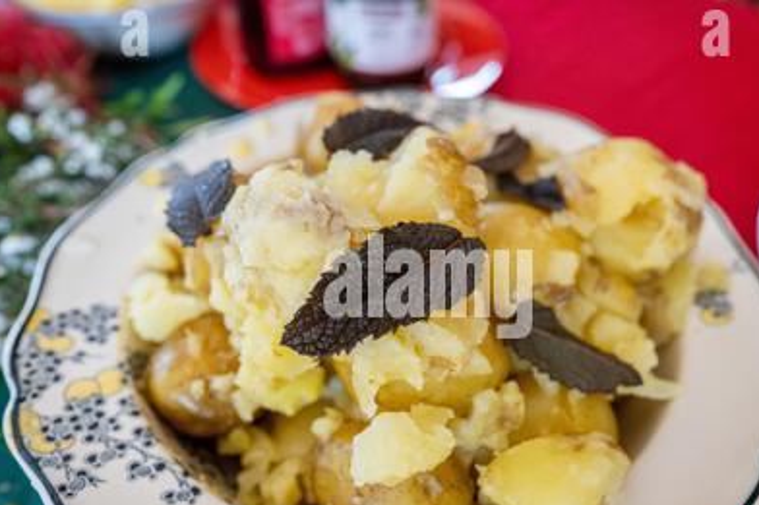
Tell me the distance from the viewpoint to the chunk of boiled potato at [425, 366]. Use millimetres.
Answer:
about 406 millimetres
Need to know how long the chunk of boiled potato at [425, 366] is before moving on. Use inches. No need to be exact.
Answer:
about 2 inches
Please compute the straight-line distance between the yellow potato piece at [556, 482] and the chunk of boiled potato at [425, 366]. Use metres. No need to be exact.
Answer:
about 0.05 metres
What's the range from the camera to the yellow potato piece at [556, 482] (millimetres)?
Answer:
about 405 millimetres
